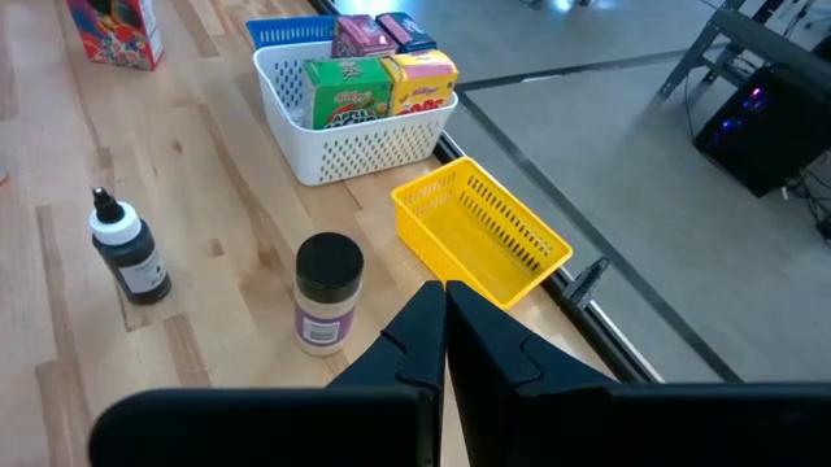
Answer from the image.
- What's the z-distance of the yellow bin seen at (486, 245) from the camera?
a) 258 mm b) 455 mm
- b) 455 mm
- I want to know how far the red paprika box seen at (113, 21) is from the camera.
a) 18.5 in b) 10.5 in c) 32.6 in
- a) 18.5 in
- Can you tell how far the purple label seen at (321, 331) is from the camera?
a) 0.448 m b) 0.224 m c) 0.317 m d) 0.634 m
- c) 0.317 m
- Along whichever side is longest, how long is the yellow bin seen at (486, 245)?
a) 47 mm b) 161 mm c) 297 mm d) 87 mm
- b) 161 mm
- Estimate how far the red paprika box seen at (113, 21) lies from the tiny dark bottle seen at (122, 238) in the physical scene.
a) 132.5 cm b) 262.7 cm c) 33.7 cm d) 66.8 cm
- c) 33.7 cm
